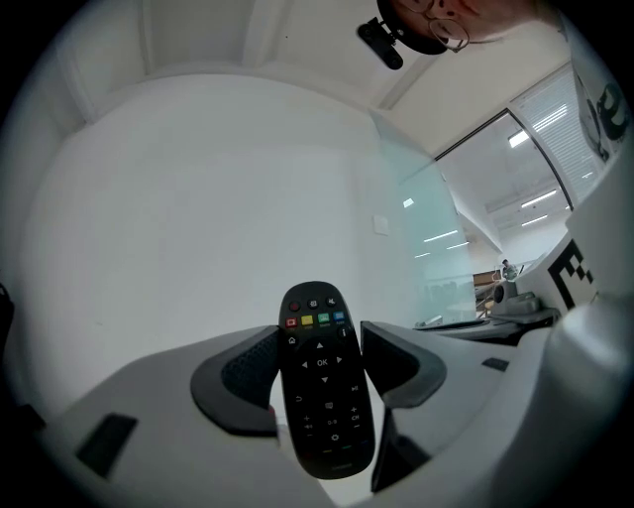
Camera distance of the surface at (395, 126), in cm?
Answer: The estimated depth of the surface at (395, 126) from the camera is 92.6 centimeters.
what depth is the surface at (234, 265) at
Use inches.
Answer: The depth of the surface at (234, 265) is 15.1 inches.
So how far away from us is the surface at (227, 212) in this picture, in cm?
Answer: Seen from the camera, the surface at (227, 212) lies at a depth of 40.6 centimeters.
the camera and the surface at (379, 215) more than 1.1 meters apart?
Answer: no
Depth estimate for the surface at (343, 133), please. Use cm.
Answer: The surface at (343, 133) is at a depth of 69.9 centimeters.
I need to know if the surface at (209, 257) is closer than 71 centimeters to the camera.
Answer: yes
